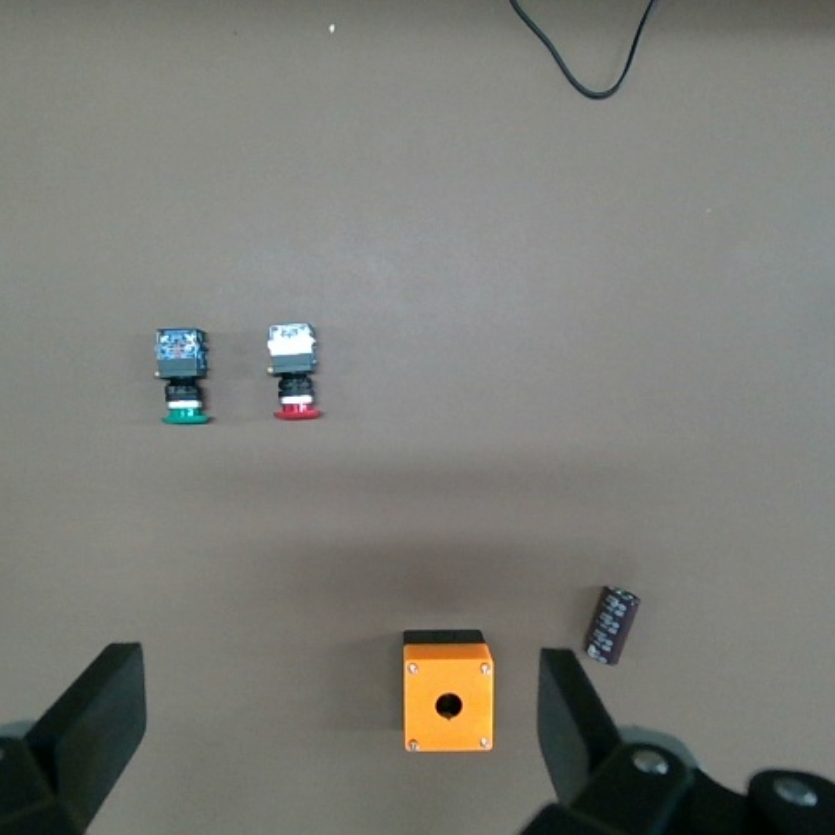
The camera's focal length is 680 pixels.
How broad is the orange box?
2.9 in.

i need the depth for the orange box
21.5 in.

